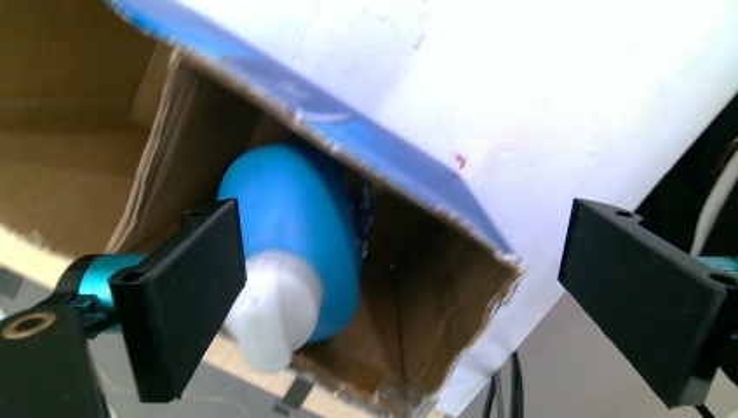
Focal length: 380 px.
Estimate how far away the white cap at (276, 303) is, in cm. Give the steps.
Real span ≈ 3.7 cm
Edges: (255, 366), (294, 254)
Apparent span = sqrt((294 - 255)^2 + (366 - 254)^2) = 119 px
Distance = focal length * real span / apparent span = 380 * 3.7 / 119 = 11.8 cm
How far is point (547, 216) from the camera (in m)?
0.313
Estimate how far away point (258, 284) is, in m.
0.112
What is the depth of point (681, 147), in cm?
29.2
